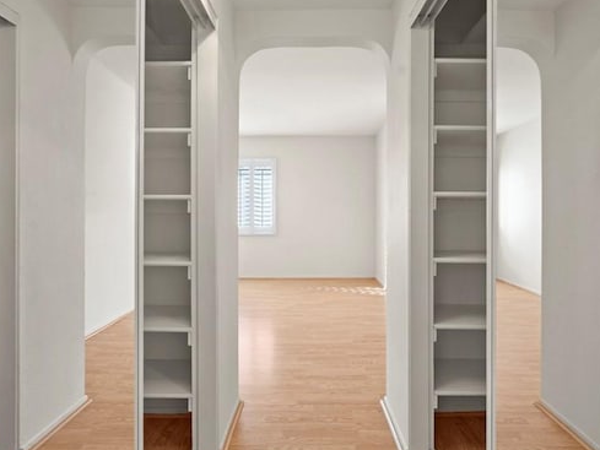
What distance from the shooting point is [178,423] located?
2071 mm

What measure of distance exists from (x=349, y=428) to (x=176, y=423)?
105 cm

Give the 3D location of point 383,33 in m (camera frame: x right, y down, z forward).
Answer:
(0.50, -1.15, 2.74)

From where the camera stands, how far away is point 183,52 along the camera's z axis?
1983mm

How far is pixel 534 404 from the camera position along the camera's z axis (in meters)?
1.02

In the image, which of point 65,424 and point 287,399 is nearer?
point 65,424

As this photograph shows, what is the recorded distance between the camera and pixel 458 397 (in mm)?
2112

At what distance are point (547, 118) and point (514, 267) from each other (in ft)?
1.32

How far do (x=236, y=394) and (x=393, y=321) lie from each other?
3.53 ft

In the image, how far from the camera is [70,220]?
81 centimetres

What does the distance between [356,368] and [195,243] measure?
202cm

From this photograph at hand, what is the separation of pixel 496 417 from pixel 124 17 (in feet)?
4.58

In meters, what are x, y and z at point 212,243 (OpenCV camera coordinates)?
(-0.43, 0.09, 2.28)

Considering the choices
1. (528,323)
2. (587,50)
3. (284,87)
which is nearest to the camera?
(587,50)

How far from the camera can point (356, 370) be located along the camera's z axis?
3.59 meters

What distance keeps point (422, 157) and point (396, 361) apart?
1.17 metres

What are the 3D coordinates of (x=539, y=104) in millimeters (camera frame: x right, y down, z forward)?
(480, -242, 918)

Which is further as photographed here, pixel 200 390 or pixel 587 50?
pixel 200 390

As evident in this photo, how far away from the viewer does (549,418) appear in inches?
36.2

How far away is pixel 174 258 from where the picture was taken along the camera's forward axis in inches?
70.4

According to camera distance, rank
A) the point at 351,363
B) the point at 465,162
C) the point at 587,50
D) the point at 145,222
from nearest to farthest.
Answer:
the point at 587,50, the point at 145,222, the point at 465,162, the point at 351,363

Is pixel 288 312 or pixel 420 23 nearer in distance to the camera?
pixel 420 23

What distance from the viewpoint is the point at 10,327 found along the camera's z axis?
0.59 m
